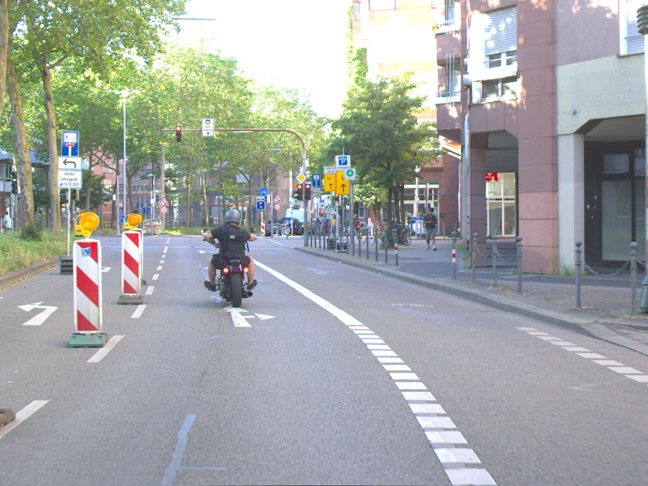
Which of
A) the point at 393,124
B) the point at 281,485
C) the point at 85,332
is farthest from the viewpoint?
the point at 393,124

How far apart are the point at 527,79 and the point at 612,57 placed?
2.92m

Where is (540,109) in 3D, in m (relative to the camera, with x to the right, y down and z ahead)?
(4.96, -3.02, 31.80)

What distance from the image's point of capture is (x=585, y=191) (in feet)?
100

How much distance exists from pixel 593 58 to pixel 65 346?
1752 cm

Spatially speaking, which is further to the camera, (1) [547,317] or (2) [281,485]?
(1) [547,317]

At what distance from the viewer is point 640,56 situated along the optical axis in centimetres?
2915

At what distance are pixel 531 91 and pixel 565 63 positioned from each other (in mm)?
1348

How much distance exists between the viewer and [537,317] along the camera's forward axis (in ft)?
71.7

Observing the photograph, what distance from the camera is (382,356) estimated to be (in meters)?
15.2

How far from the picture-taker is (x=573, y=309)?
2212 cm

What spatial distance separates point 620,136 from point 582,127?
0.97 metres

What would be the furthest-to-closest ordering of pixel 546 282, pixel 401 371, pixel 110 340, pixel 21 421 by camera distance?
1. pixel 546 282
2. pixel 110 340
3. pixel 401 371
4. pixel 21 421

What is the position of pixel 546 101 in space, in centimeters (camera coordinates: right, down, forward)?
(505, -320, 3163)

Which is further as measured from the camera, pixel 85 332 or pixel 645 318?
pixel 645 318

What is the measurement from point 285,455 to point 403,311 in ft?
46.4

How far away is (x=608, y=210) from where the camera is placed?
34085 mm

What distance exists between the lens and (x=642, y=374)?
13928 millimetres

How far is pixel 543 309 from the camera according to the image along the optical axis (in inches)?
885

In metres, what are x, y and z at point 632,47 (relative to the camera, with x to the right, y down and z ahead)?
(6.48, -4.06, 29.18)

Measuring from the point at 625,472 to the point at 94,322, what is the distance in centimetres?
1213

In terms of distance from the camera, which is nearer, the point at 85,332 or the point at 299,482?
the point at 299,482

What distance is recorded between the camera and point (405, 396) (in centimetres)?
1200
